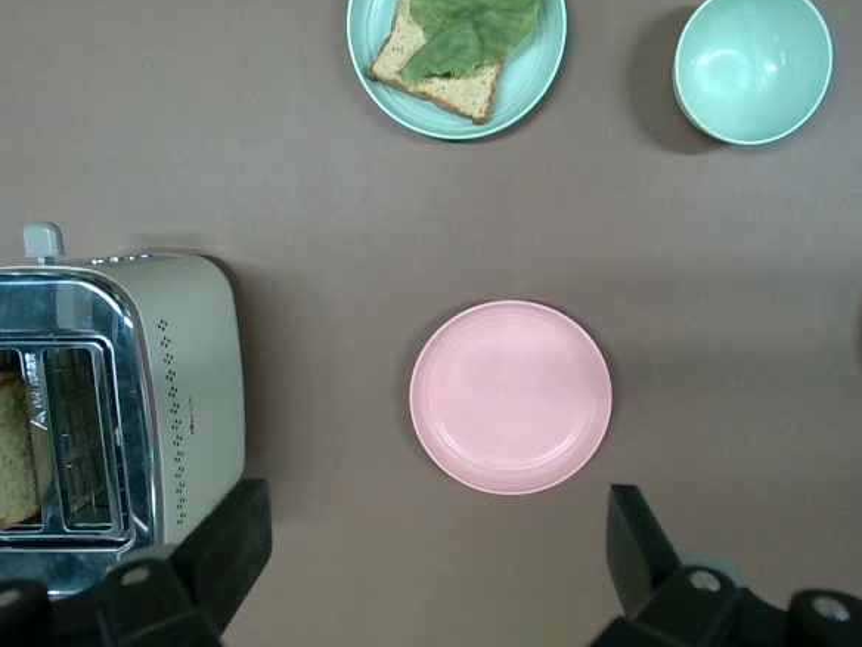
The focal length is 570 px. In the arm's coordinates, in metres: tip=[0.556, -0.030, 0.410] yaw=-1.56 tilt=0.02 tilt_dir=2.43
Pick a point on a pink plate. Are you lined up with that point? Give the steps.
Pink plate: pixel (511, 398)
Where the gripper would land: (473, 319)
Error right in the picture: about 0.037 m
Error up in the picture: about -0.082 m
Picture right, in the arm's axes = (cos(yaw), sin(yaw)) = (cos(-1.56), sin(-1.56)) = (0.011, -1.000)
Picture up, in the arm's axes = (-sin(yaw), cos(yaw)) = (1.000, 0.011)
Move = error right * picture right + error up * picture up = 0.037 * (0.011, -1.000) + (-0.082) * (1.000, 0.011) = (-0.082, -0.038) m
Target = tip + move = (0.556, -0.030) + (-0.082, -0.038) = (0.474, -0.068) m
Distance to move = sqrt((-0.082)^2 + (-0.038)^2) = 0.090 m
Lined up (within 0.02 m)? 0.090 >= 0.02, so no
